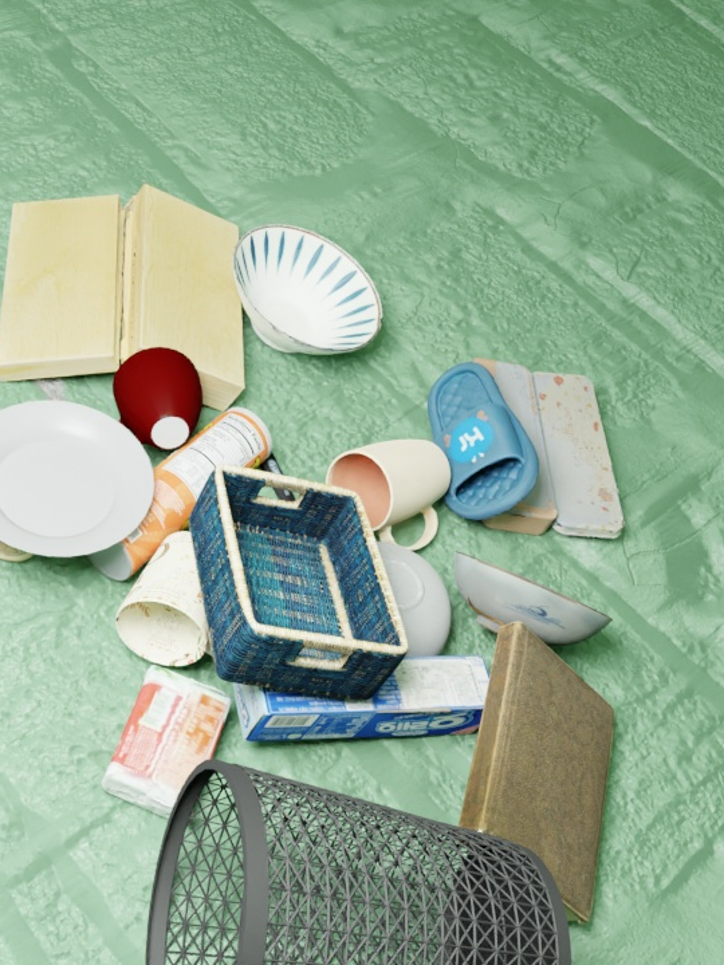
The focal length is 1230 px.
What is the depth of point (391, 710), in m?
1.022
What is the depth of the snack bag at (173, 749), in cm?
101.4
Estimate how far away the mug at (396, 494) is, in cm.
120.4
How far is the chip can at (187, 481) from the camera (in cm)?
115.6
